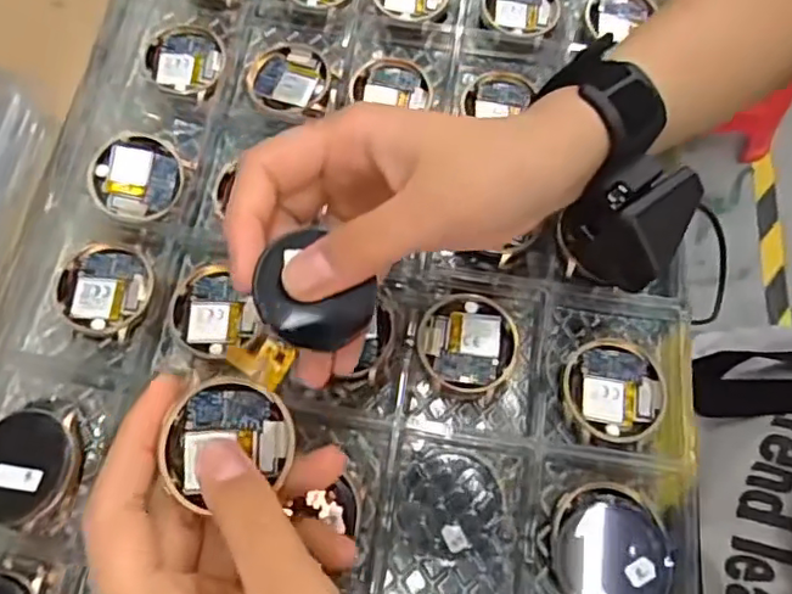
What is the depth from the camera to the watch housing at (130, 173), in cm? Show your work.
Edges: (89, 178), (183, 178)
Physical span parallel to the image plane ≈ 4.6 cm
Span in pixels = 183 - 89 = 94 px
Focal length ≈ 690 px
Depth = focal length × physical span / span in pixels = 690 × 4.6 / 94 = 33.8 cm
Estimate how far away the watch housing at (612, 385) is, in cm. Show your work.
Edges: (560, 394), (665, 394)
Physical span parallel to the image plane ≈ 4.6 cm
Span in pixels = 665 - 560 = 105 px
Depth = focal length × physical span / span in pixels = 690 × 4.6 / 105 = 30.2 cm
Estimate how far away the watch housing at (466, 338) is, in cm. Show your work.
Edges: (416, 342), (517, 342)
Physical span parallel to the image plane ≈ 4.5 cm
Span in pixels = 517 - 416 = 101 px
Depth = focal length × physical span / span in pixels = 690 × 4.5 / 101 = 30.7 cm
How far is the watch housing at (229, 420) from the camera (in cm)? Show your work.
Edges: (158, 443), (296, 443)
Physical span parallel to the image plane ≈ 4.6 cm
Span in pixels = 296 - 158 = 138 px
Depth = focal length × physical span / span in pixels = 690 × 4.6 / 138 = 23.0 cm
